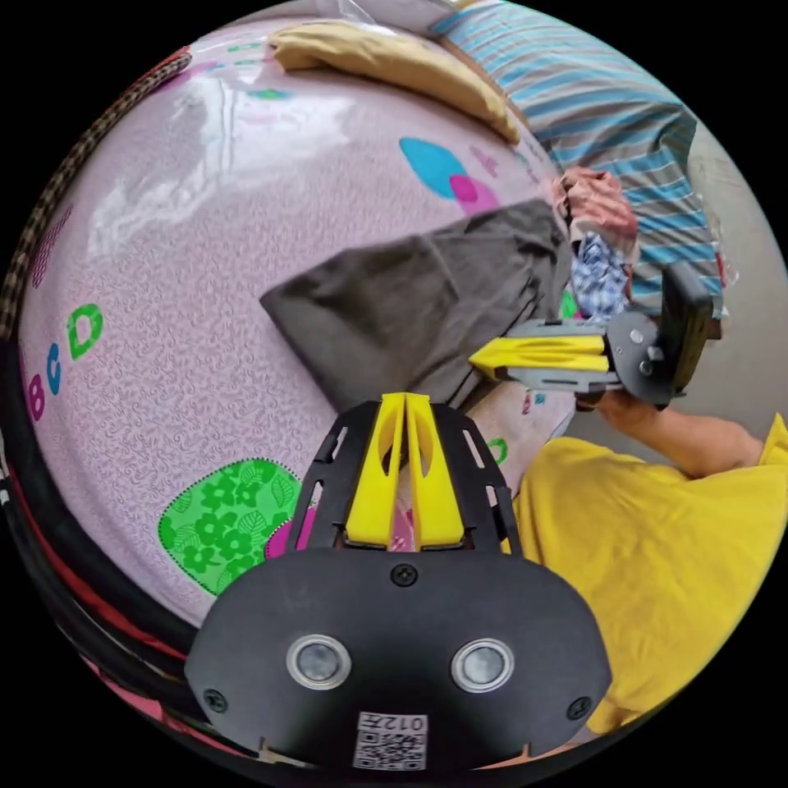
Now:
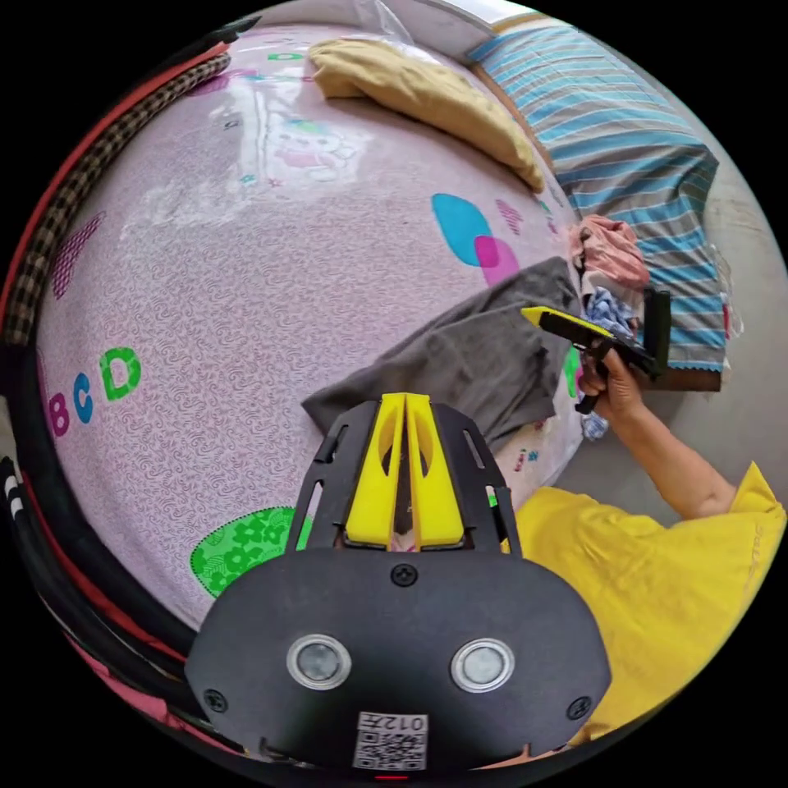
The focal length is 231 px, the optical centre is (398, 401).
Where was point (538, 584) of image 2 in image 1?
on the gripper
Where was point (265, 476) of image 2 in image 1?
[230, 422]
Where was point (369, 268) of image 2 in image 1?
[335, 197]
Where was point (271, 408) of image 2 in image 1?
[232, 341]
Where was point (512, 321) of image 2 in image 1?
[499, 249]
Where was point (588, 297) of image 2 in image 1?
[578, 243]
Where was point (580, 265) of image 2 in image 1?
[566, 213]
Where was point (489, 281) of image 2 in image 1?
[468, 212]
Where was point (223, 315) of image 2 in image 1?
[183, 255]
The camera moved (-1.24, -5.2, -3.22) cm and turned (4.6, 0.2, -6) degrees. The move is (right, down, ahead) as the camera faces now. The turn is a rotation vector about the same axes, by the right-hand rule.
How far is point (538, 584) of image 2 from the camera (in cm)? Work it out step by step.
Same point in image 1: it moves with the camera, so can't triangulate
Depth ≈ 4.1 cm
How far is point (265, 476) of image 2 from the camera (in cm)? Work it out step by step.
Same point in image 1: (230, 422)
Lens distortion: too large to triangulate
Depth ≈ 17.9 cm
